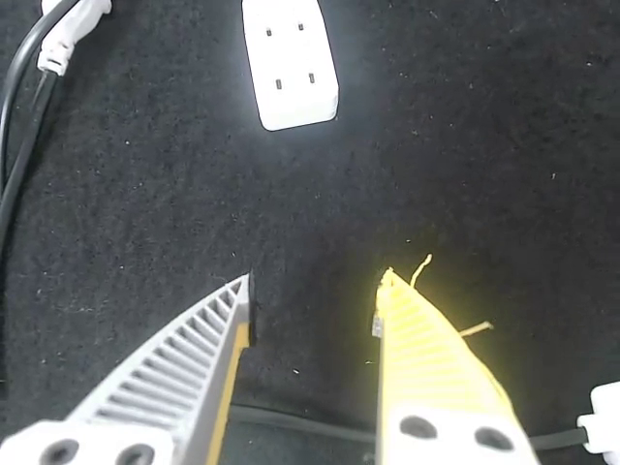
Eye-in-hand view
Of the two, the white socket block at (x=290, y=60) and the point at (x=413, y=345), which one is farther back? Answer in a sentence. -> Between the point at (x=413, y=345) and the white socket block at (x=290, y=60), the one that lies farther from the camera is the white socket block at (x=290, y=60).
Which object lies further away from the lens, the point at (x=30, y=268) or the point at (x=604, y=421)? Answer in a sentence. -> For the point at (x=30, y=268) versus the point at (x=604, y=421), the deeper object is the point at (x=30, y=268).
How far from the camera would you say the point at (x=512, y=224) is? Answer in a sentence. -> In camera coordinates, the point at (x=512, y=224) has a depth of 17.0 cm.
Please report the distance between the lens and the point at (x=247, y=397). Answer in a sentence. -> From the look of it, the point at (x=247, y=397) is 15.4 cm from the camera.
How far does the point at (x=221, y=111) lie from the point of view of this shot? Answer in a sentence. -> The point at (x=221, y=111) appears at a camera distance of 17.6 cm.
